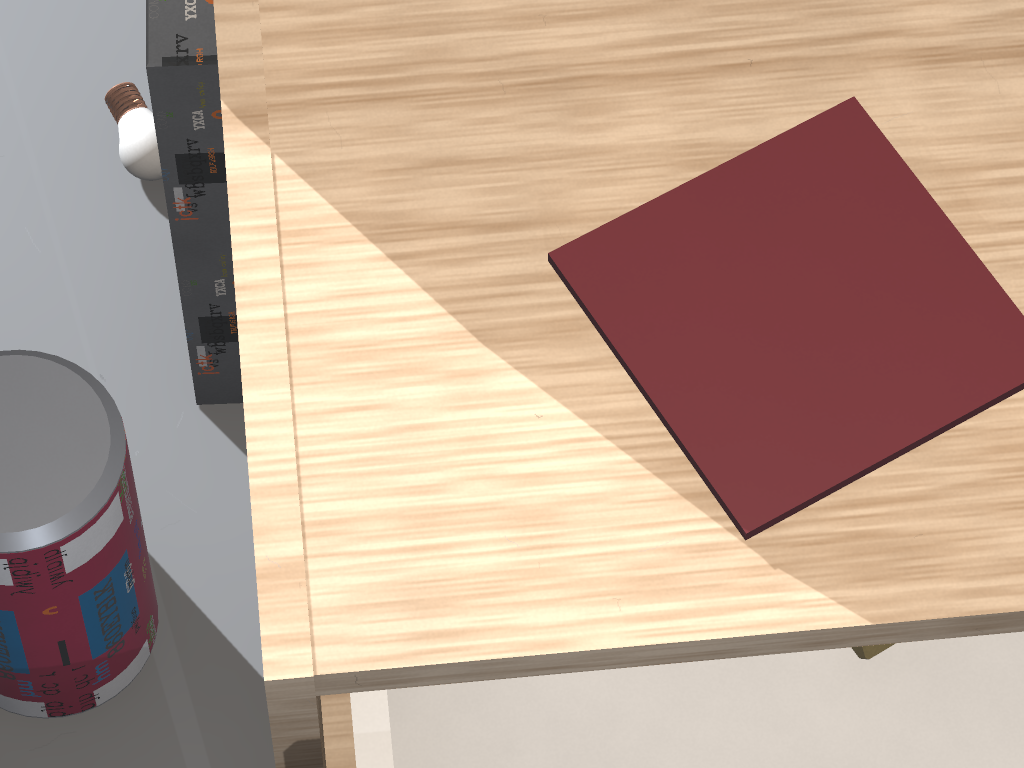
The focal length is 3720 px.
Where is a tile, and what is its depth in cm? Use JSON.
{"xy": [799, 315], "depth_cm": 81.1}
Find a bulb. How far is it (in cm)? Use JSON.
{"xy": [135, 131], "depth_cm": 123.7}
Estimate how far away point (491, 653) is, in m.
0.775
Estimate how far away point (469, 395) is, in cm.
80.5
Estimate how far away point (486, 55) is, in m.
0.849
